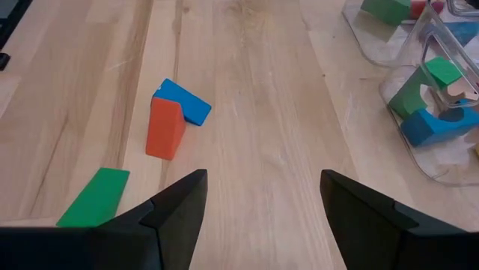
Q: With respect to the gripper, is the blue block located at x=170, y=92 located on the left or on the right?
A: left
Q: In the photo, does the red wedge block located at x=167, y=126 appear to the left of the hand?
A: Yep
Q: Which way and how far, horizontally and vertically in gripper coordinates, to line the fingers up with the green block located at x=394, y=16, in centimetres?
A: Go 22.0 centimetres right and 9.6 centimetres up.
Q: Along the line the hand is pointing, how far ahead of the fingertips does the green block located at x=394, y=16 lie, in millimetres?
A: Looks like 308 millimetres.
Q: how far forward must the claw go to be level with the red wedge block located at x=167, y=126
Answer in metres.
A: Around 0.128 metres to go.
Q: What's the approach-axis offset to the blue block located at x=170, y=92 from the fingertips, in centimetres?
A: 16.1 centimetres more.
